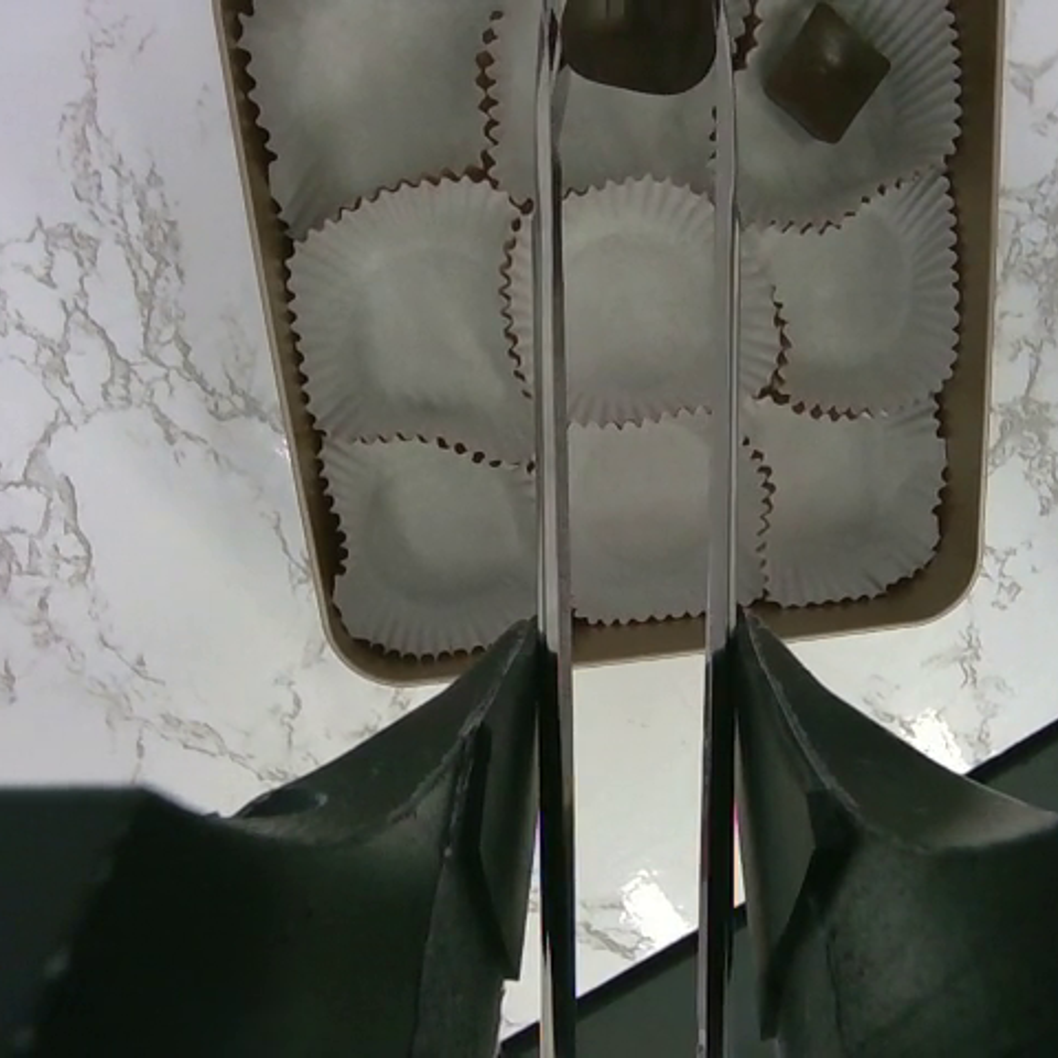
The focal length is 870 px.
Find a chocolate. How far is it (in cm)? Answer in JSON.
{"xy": [832, 71], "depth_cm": 24.1}
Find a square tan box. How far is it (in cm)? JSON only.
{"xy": [924, 596], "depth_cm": 26.1}
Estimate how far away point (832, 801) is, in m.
0.074
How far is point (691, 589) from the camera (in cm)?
26.8
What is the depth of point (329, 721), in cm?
29.1
